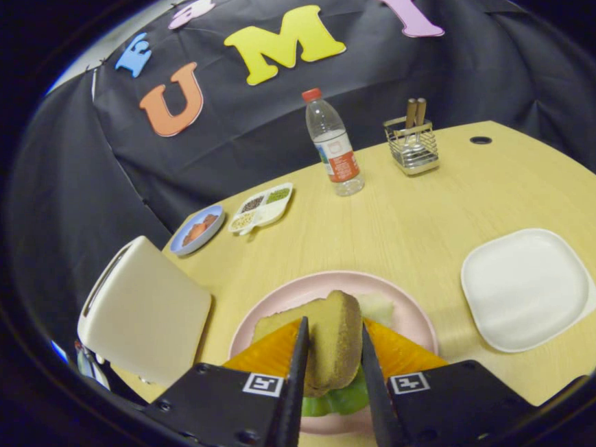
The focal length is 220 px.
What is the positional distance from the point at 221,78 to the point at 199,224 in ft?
1.946

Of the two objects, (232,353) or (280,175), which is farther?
(280,175)

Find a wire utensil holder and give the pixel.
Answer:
(412, 147)

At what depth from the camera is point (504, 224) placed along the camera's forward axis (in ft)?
0.645

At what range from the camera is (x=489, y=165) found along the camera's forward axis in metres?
0.297

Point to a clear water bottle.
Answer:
(335, 147)

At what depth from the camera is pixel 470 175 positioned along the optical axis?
308 mm

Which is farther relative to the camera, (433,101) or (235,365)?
(433,101)

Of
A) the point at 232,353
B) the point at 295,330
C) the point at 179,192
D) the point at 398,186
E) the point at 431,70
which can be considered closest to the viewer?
the point at 295,330

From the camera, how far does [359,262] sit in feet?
0.903

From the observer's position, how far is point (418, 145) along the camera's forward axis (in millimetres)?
340

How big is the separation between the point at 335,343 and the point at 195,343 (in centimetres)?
24.8

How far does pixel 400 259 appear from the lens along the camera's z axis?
0.248 metres

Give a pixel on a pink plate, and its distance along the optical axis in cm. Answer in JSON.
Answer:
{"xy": [415, 317], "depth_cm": 15.6}

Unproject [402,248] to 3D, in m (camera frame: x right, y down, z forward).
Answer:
(0.134, 0.038, 0.261)

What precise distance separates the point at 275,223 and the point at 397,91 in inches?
24.57

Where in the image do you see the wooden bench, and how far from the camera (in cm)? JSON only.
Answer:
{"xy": [441, 205], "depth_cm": 29.0}

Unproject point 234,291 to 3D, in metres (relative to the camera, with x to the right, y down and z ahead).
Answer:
(-0.105, 0.122, 0.331)

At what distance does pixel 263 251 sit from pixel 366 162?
364mm

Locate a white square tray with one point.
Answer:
[527,287]

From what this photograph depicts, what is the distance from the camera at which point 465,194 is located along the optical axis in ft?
0.914

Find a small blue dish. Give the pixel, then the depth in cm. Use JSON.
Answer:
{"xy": [197, 229], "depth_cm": 57.9}

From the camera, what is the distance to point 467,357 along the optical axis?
111 millimetres
